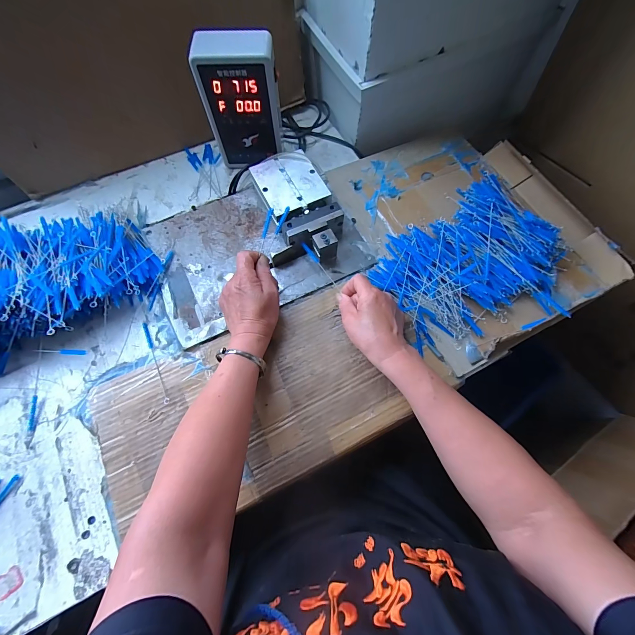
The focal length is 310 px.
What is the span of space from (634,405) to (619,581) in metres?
0.77

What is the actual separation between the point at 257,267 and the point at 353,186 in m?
0.25

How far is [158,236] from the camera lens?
49.4 cm

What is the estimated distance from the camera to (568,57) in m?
0.54

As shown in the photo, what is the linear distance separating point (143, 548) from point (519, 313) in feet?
1.68

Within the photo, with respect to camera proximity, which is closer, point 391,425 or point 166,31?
point 391,425

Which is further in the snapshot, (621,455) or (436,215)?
(621,455)

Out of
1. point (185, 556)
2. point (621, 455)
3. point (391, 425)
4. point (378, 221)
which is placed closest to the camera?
point (185, 556)

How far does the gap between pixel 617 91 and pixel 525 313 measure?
41.9cm

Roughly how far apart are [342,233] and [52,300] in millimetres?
406

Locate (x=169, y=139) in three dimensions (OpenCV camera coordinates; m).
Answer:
(-0.269, -0.323, 0.557)

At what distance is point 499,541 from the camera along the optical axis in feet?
1.02

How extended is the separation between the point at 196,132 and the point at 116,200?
192 mm

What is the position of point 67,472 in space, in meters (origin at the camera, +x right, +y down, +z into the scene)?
(-0.309, 0.192, 0.378)

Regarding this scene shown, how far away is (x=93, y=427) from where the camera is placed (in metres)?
0.39

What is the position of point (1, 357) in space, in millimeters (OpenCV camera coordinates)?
(-432, 55, 418)

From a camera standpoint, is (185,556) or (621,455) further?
(621,455)

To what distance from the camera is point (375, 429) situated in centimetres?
39.5

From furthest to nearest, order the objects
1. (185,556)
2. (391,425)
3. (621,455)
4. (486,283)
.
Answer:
(621,455), (486,283), (391,425), (185,556)

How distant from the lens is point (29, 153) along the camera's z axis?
1.579 ft

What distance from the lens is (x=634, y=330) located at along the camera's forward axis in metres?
0.66

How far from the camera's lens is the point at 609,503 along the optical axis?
59.6cm

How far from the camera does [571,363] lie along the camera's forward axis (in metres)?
0.80
